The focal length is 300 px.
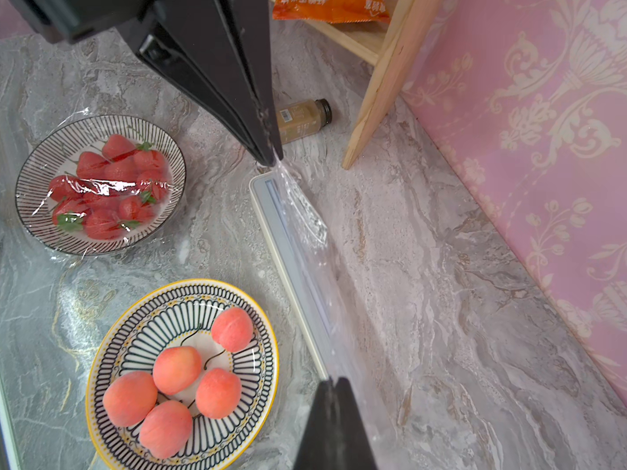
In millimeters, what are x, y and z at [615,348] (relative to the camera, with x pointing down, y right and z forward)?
(159, 456, 432)

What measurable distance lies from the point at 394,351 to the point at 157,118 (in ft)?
1.68

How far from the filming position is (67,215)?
0.40 metres

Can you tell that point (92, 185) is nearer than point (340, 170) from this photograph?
Yes

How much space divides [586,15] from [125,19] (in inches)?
17.76

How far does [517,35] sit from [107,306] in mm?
635

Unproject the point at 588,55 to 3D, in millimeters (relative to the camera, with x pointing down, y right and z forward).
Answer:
(-193, 319, 323)

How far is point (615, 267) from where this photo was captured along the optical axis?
38.6 cm

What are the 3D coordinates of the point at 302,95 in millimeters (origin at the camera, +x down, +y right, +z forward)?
(-248, -19, 566)

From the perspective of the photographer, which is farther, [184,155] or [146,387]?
[184,155]

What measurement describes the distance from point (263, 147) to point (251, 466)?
0.37 meters

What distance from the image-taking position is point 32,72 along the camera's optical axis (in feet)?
1.67

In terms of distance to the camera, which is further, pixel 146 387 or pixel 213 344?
pixel 213 344

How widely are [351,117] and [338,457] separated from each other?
0.56 metres

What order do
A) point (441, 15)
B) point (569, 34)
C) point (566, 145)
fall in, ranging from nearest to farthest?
1. point (569, 34)
2. point (566, 145)
3. point (441, 15)

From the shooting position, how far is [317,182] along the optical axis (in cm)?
50.9

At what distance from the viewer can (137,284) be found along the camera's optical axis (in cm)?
42.2

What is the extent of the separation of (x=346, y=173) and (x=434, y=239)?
0.604 ft

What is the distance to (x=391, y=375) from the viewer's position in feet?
1.39

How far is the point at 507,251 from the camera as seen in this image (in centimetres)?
51.0

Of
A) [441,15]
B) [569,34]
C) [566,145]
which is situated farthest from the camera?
[441,15]

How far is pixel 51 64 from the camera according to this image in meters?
0.52

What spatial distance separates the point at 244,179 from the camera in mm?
494
